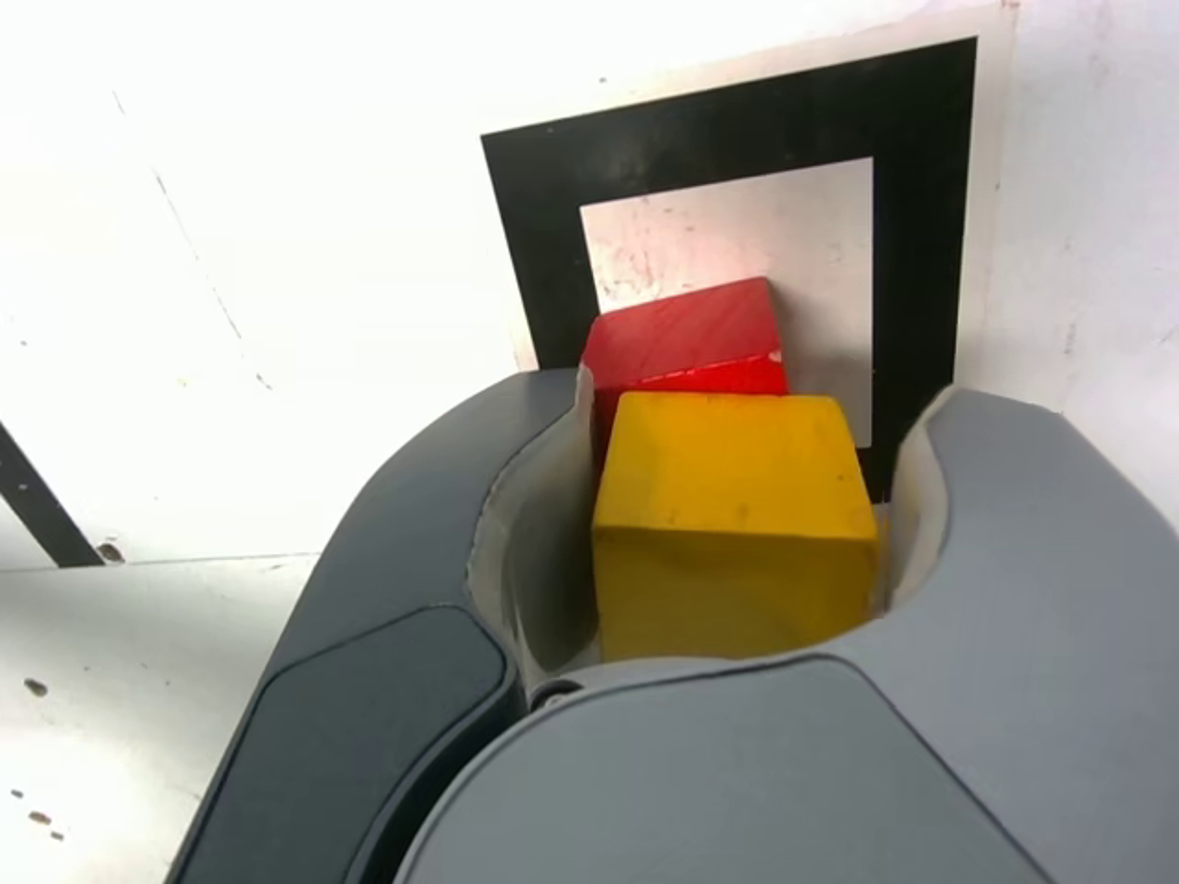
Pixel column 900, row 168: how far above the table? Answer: 0.0 cm.
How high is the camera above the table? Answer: 15.8 cm.
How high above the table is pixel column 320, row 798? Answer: 12.8 cm.
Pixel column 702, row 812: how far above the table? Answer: 12.9 cm.
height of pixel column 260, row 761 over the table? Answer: 12.5 cm.
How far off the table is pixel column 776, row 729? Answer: 12.2 cm.
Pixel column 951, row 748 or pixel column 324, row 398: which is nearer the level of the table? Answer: Pixel column 324, row 398.
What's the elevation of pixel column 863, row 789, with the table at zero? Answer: 12.6 cm.
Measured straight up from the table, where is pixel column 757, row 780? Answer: 12.6 cm.
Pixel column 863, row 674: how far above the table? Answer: 11.6 cm.
